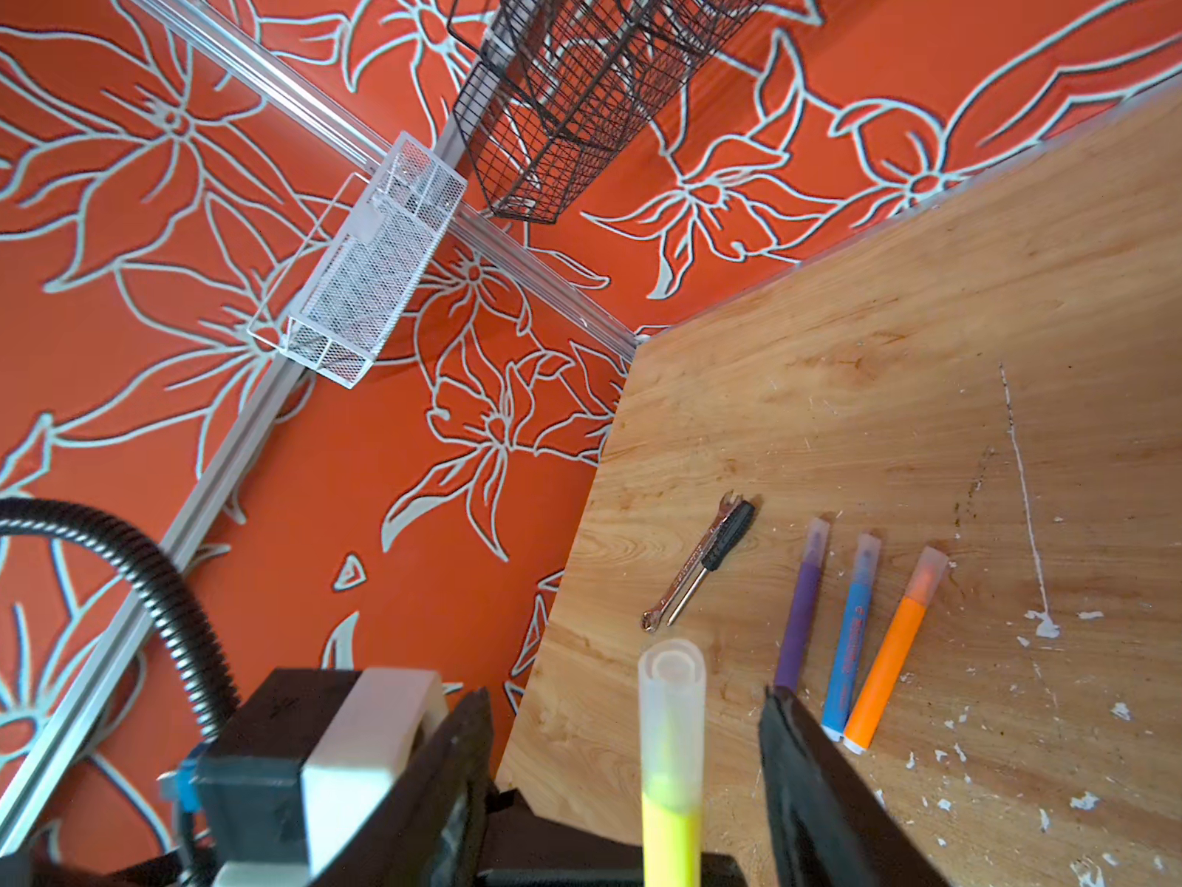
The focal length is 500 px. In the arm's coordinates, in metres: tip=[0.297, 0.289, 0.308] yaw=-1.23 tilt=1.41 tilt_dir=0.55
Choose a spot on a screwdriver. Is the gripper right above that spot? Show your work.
Screwdriver: pixel (734, 528)
Spot straight below the gripper: (1139, 882)
Gap right in the image ≈ -0.154 m
Gap up in the image ≈ 0.262 m
Image right, in the arm's axes = (cos(yaw), sin(yaw)) = (cos(-1.23), sin(-1.23)) = (0.334, -0.942)
Image up, in the arm's axes = (-sin(yaw), cos(yaw)) = (0.942, 0.334)
Move = gap right · image right + gap up · image up = -0.154 · (0.334, -0.942) + 0.262 · (0.942, 0.334) = (0.195, 0.233) m
Goal = tip + move = (0.297, 0.289) + (0.195, 0.233) = (0.492, 0.522) m
Length of the move = √(0.195² + 0.233²) = 0.304 m
Lined up (within 0.02 m)? 0.304 ≥ 0.02, so no
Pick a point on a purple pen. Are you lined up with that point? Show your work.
Purple pen: pixel (808, 580)
Spot straight below the gripper: (1139, 882)
Gap right in the image ≈ -0.100 m
Gap up in the image ≈ 0.183 m
Image right, in the arm's axes = (cos(yaw), sin(yaw)) = (cos(-1.23), sin(-1.23)) = (0.334, -0.942)
Image up, in the arm's axes = (-sin(yaw), cos(yaw)) = (0.942, 0.334)
Move = gap right · image right + gap up · image up = -0.100 · (0.334, -0.942) + 0.183 · (0.942, 0.334) = (0.139, 0.155) m
Goal = tip + move = (0.297, 0.289) + (0.139, 0.155) = (0.436, 0.444) m
Length of the move = √(0.139² + 0.155²) = 0.208 m
Lined up (within 0.02 m)? 0.208 ≥ 0.02, so no
